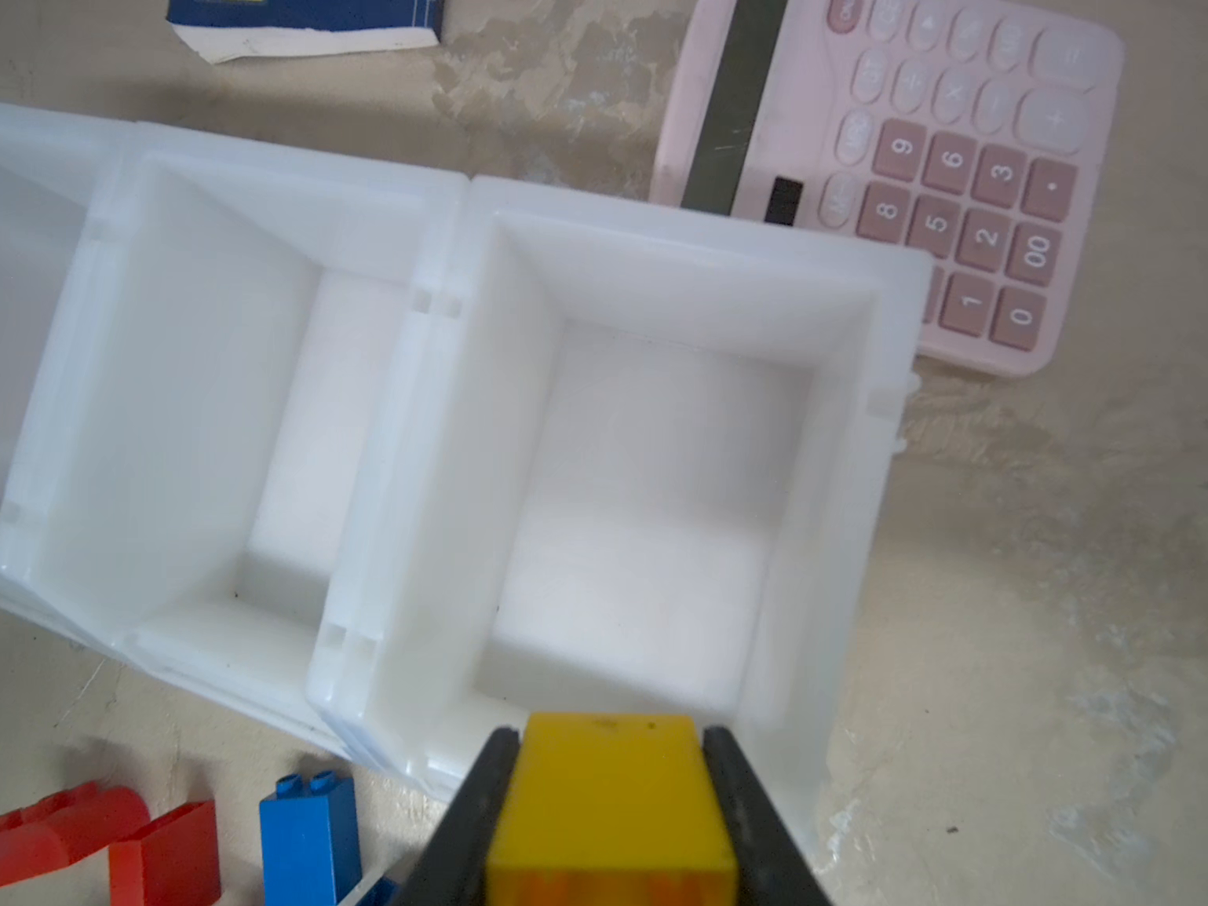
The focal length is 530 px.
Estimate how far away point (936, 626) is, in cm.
18.7
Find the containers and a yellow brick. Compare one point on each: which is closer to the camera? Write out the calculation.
Containers: pixel (452, 244), depth ≈ 14.5 cm
Yellow brick: pixel (611, 803), depth ≈ 6.9 cm
Depths: 6.9 < 14.5
Closer: yellow brick
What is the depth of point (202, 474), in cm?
20.4
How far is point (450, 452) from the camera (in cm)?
15.0
